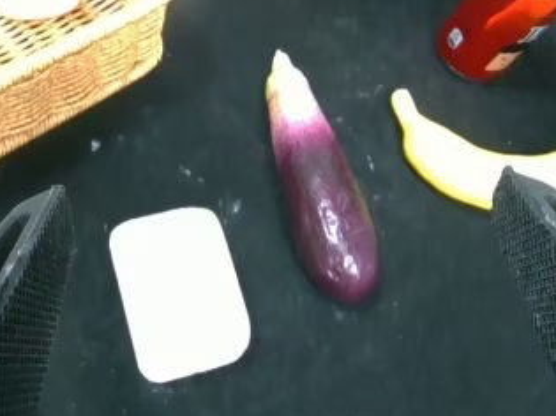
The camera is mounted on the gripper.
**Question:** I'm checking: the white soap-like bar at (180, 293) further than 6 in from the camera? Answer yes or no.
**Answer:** Yes

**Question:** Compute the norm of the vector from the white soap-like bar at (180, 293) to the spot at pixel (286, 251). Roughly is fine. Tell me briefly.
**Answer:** About 3 in.

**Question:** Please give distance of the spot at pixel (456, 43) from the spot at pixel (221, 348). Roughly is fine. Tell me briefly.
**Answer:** Around 11 in.

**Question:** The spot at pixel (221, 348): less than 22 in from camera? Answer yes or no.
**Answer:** Yes

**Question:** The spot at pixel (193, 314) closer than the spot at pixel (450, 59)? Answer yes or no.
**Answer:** Yes

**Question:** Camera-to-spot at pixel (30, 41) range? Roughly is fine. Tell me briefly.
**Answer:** Roughly 13 in from the viewpoint.

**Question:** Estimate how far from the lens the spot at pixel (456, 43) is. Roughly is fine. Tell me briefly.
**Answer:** 17 in.

